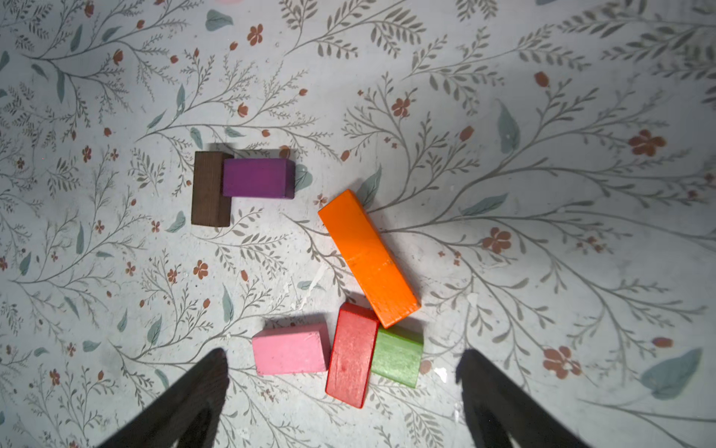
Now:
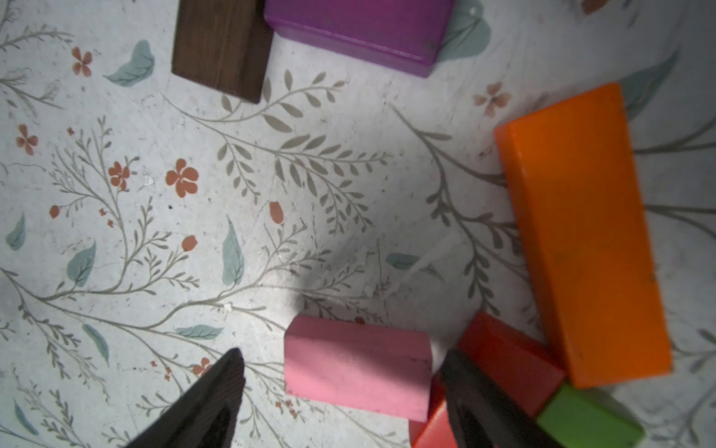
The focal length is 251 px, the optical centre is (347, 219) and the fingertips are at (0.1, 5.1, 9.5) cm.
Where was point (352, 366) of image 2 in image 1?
[285, 348]
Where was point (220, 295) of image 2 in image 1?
[224, 329]
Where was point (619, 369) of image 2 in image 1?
[397, 311]
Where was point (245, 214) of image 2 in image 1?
[230, 280]
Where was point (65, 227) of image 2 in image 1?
[146, 311]
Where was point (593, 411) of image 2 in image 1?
[394, 339]
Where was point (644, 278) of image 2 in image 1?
[389, 263]
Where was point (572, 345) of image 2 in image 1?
[375, 305]
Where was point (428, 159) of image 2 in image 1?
[303, 233]
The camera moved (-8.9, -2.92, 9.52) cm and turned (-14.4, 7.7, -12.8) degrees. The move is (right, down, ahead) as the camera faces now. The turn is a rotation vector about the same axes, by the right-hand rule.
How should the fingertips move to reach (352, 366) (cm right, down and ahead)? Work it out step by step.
Same point in image 1: (285, 348)
Lens distortion: small
With the camera's turn undone = (285, 348) rotated by (14.4, -7.7, 12.8) degrees = (235, 261)
Parallax in x = 235 - 352 = -117 px
Pixels from centre = 235 - 347 = -112 px
Depth = (focal length × move right - pixels from centre × move ahead) / parallax = (251 × (-8.9) - (-112) × 9.52) / (-117) = (-2233.9 - (-1066.24)) / (-117) = -1167.66 / (-117) = 10.0 cm
Right of the camera ≈ 0.2 cm
Down from the camera ≈ 5.4 cm
From the fingertips = (right, down, depth) - fingertips = (0.2, 5.4, 10.0) - (0.1, 5.1, 9.5) = (0.1, 0.3, 0.5) cm
Between the fingers? yes
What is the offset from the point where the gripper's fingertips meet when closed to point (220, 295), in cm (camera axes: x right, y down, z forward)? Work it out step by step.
Same point in image 1: (224, 329)
Lens distortion: small, but non-square pixels can throw off triangulation
Depth ≈ 12.5 cm
Right of the camera ≈ -6.3 cm
Down from the camera ≈ 3.5 cm
From the fingertips = (right, down, depth) - fingertips = (-6.3, 3.5, 12.5) - (0.1, 5.1, 9.5) = (-6.4, -1.6, 3.0) cm
Between the fingers? no
